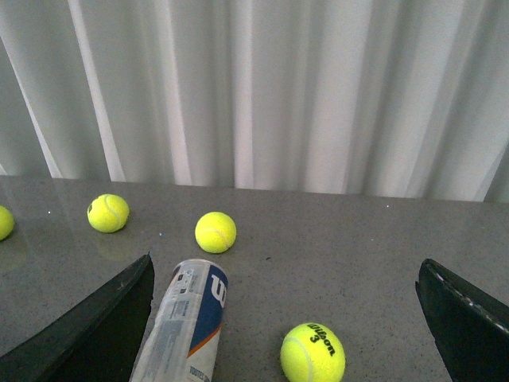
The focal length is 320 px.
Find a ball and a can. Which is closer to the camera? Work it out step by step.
Ball: at (312, 349), depth ≈ 31.6 cm
Can: at (179, 352), depth ≈ 28.3 cm
Depths: 28.3 < 31.6
Closer: can
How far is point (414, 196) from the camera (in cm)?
73.2
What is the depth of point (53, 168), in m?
0.733
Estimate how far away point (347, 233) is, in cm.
58.8
